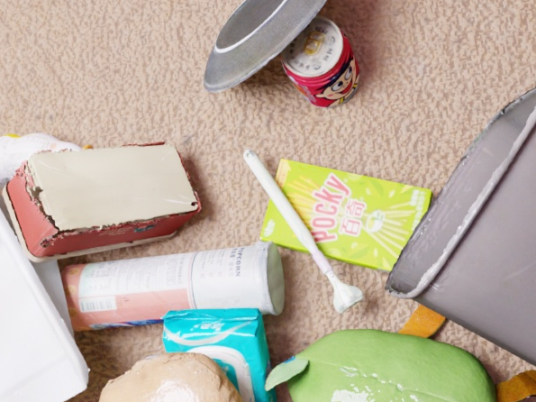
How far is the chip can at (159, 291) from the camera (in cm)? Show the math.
Edge pixels: (66, 297), (284, 278)
Physical size across the line of sight ≈ 21.6 cm
Size in pixels = √((284 - 66)² + (297 - 278)²) = 219 px
Focal length ≈ 830 px
Distance = focal length · physical size / size in pixels = 830 · 21.6 / 219 = 81.9 cm
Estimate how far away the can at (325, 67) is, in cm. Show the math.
Edge pixels: (298, 35), (351, 96)
Physical size across the line of sight ≈ 7.8 cm
Size in pixels = √((351 - 298)² + (96 - 35)²) = 81 px
Distance = focal length · physical size / size in pixels = 830 · 7.8 / 81 = 79.9 cm
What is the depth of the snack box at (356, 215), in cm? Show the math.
Edge pixels: (274, 176), (427, 210)
Physical size across the line of sight ≈ 15.3 cm
Size in pixels = √((427 - 274)² + (210 - 176)²) = 157 px
Distance = focal length · physical size / size in pixels = 830 · 15.3 / 157 = 80.9 cm
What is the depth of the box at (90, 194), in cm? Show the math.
Edge pixels: (9, 214), (191, 181)
Physical size across the line of sight ≈ 17.6 cm
Size in pixels = √((191 - 9)² + (214 - 181)²) = 185 px
Distance = focal length · physical size / size in pixels = 830 · 17.6 / 185 = 79.0 cm
